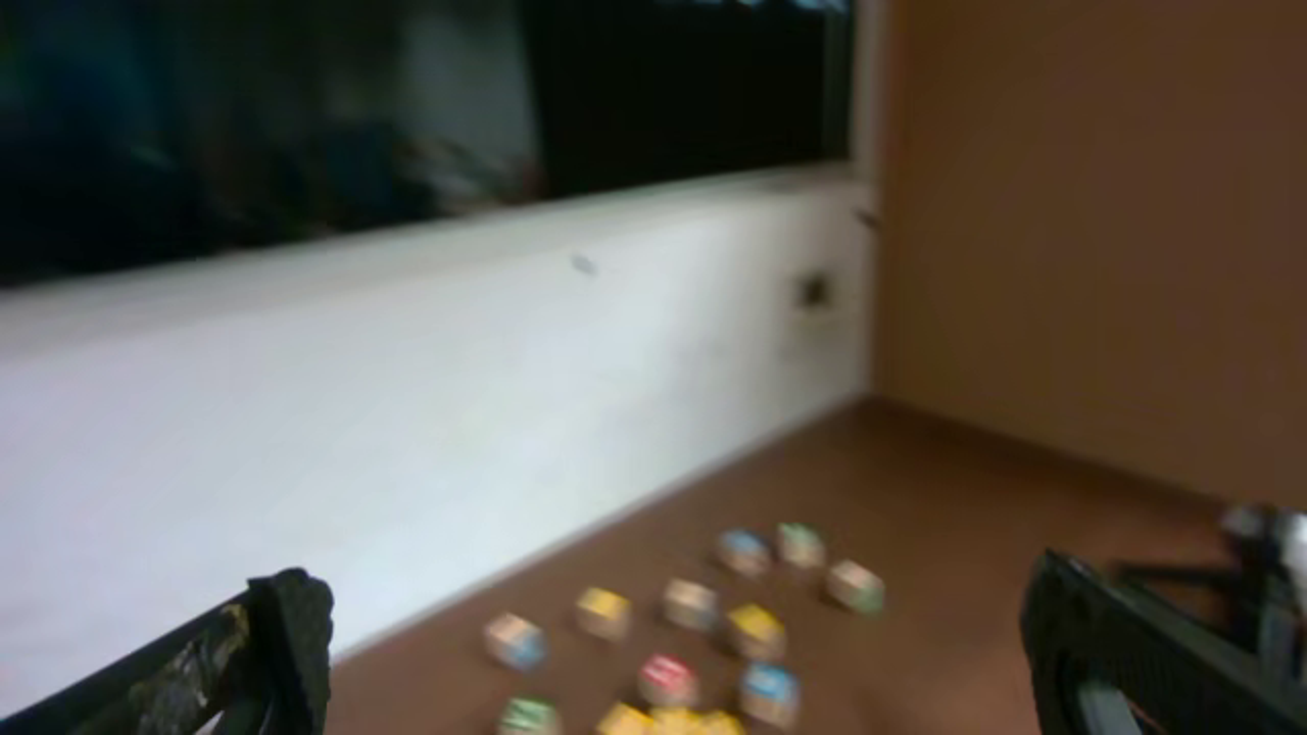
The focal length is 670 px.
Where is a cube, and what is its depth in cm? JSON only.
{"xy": [515, 640], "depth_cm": 64.8}
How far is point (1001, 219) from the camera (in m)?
0.970
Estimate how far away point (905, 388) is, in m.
1.151
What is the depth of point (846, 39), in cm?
100.9
